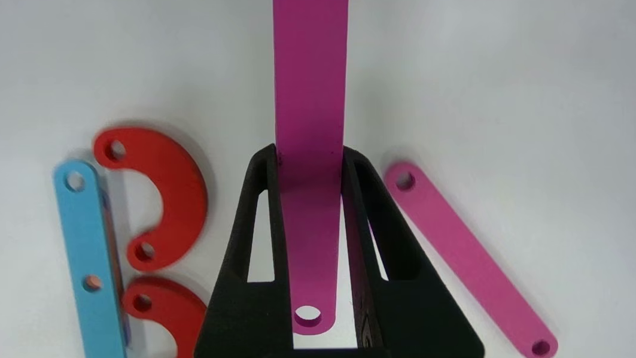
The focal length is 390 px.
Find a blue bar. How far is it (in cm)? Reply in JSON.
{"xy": [89, 269], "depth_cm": 18.3}
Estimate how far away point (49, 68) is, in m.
0.179
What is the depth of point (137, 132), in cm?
17.3
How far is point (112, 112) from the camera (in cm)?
18.1
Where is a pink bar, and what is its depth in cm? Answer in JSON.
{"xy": [309, 82], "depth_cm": 11.1}
